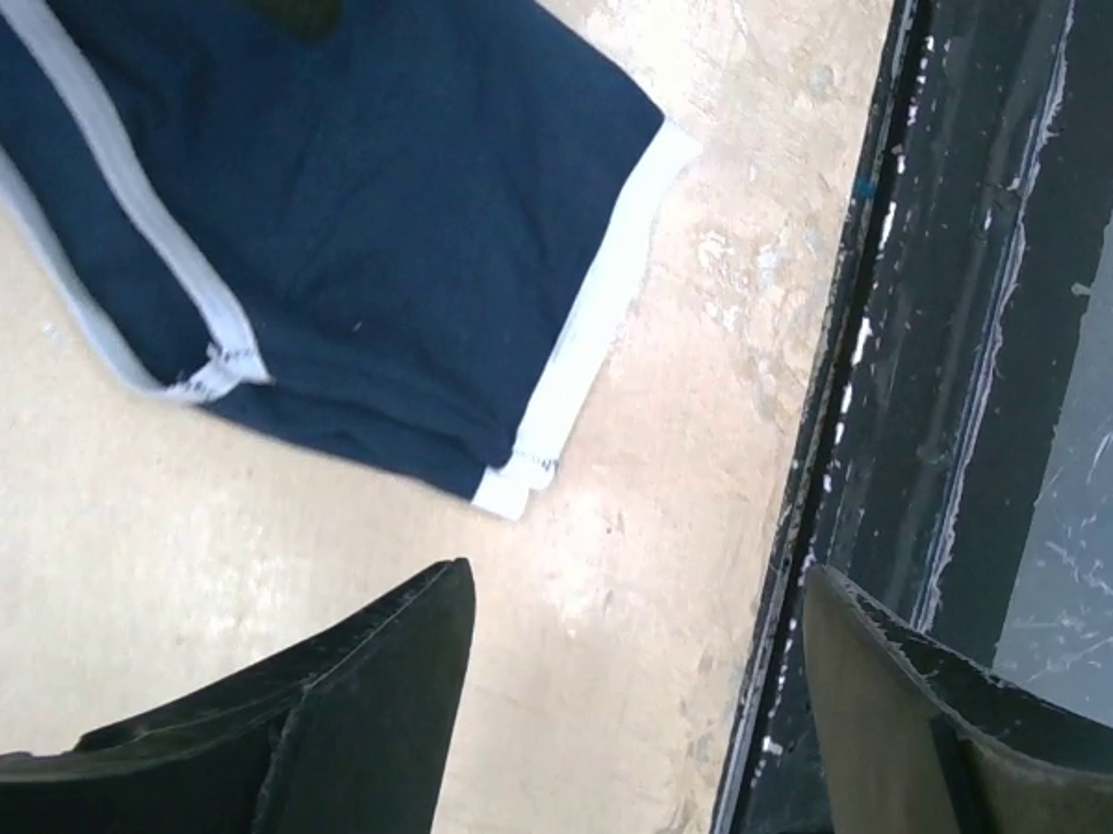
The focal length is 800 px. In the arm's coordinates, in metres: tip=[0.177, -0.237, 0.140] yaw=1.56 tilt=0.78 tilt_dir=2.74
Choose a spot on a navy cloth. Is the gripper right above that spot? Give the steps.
Navy cloth: at (390, 162)
Going straight down, the gripper lands at: (514, 473)
Error right in the image ≈ -0.037 m
Error up in the image ≈ 0.097 m
Image right, in the arm's axes = (cos(yaw), sin(yaw)) = (cos(1.56), sin(1.56)) = (0.011, 1.000)
Image up, in the arm's axes = (-sin(yaw), cos(yaw)) = (-1.000, 0.011)
Move = error right × image right + error up × image up = -0.037 × (0.011, 1.000) + 0.097 × (-1.000, 0.011) = (-0.097, -0.036) m
Goal = tip + move = (0.177, -0.237) + (-0.097, -0.036) = (0.080, -0.273) m
Length of the move = √((-0.097)² + (-0.036)²) = 0.103 m
Lined up (within 0.02 m)? 0.103 ≥ 0.02, so no
